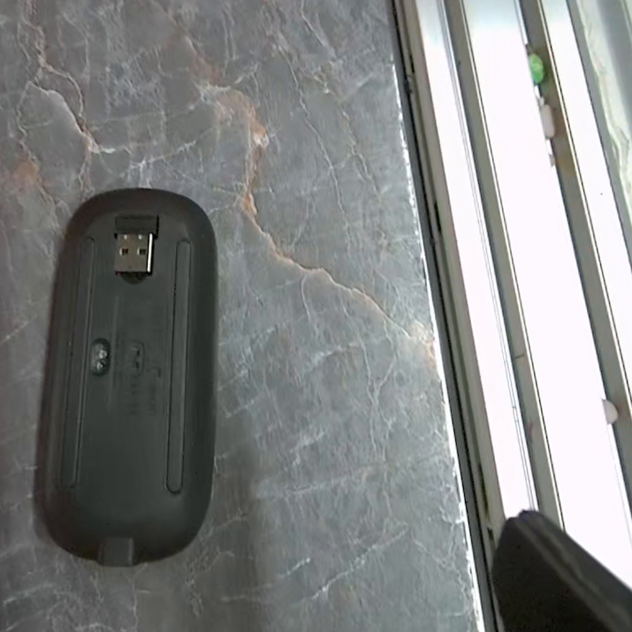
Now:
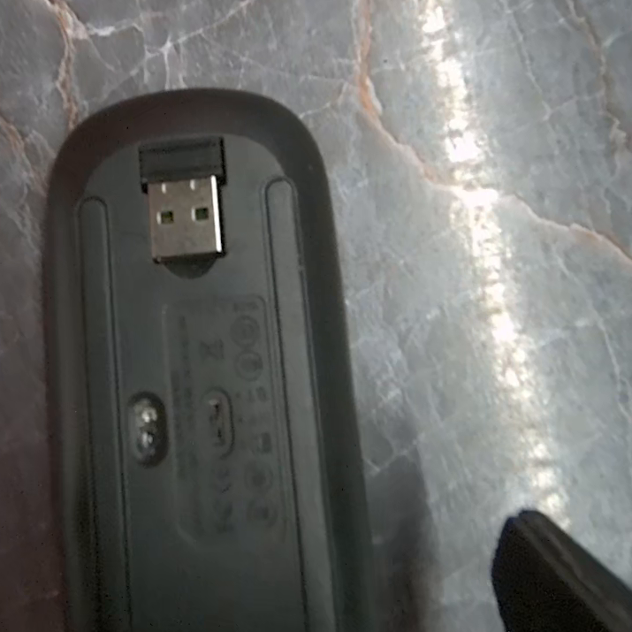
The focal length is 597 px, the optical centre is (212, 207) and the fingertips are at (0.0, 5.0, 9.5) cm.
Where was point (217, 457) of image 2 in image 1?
[133, 376]
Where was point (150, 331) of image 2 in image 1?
[109, 308]
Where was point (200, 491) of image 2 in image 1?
[122, 391]
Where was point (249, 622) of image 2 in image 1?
[138, 461]
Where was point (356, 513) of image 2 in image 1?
[203, 417]
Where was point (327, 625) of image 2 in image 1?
[178, 468]
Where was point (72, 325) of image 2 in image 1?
[68, 302]
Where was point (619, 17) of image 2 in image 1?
[390, 177]
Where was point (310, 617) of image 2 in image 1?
[169, 461]
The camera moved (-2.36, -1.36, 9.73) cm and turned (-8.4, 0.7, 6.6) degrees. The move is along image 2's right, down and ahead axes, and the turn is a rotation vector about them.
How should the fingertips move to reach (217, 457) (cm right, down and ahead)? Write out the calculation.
Same point in image 1: (133, 376)
Lens distortion: small
Without the rotation = (133, 376) rotated by (8.4, -0.7, -6.6) degrees = (143, 293)
Parallax in y = 293 − 457 = -164 px
Pixels from centre = 293 − 207 = 86 px
Depth = (focal length × move down − pixels from centre × move ahead) ÷ parallax = (597 × (-1.36) − 86 × 9.73) ÷ (-164) = (-811.92 − 836.78) ÷ (-164) = -1648.7 ÷ (-164) = 10.1 cm
Right of the camera ≈ 0.1 cm
Down from the camera ≈ 4.0 cm
Offset = (right, down, depth) − fingertips = (0.1, 4.0, 10.1) − (0.0, 5.0, 9.5) = (0.1, -1.0, 0.6) cm
Between the fingers? maybe
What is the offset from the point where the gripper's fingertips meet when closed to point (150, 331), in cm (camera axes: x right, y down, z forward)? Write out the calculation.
Same point in image 1: (109, 308)
Lens distortion: small
Without the rotation = (109, 308) rotated by (8.4, -0.7, -6.6) degrees = (110, 231)
Parallax in y = 231 − 331 = -100 px
Pixels from centre = 231 − 207 = 24 px
Depth = (focal length × move down − pixels from centre × move ahead) ÷ parallax = (597 × (-1.36) − 24 × 9.73) ÷ (-100) = (-811.92 − 233.52) ÷ (-100) = -1045.44 ÷ (-100) = 10.5 cm
Right of the camera ≈ -1.1 cm
Down from the camera ≈ 2.0 cm
Offset = (right, down, depth) − fingertips = (-1.1, 2.0, 10.5) − (0.0, 5.0, 9.5) = (-1.1, -3.0, 1.0) cm
Between the fingers? no
